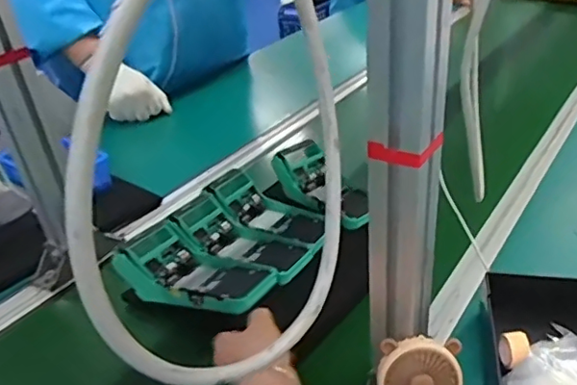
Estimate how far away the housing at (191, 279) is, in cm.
64.1
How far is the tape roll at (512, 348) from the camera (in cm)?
55.8
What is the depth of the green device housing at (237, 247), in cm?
70.8
